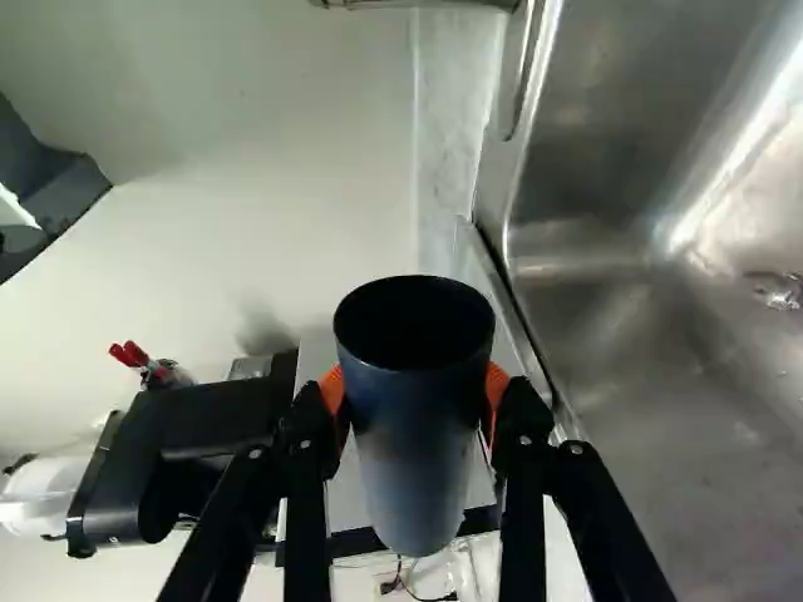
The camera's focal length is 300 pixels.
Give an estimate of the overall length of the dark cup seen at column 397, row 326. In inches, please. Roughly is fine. 6 in
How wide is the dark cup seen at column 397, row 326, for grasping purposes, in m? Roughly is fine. 0.05 m
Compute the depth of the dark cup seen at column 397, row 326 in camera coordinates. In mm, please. 156 mm
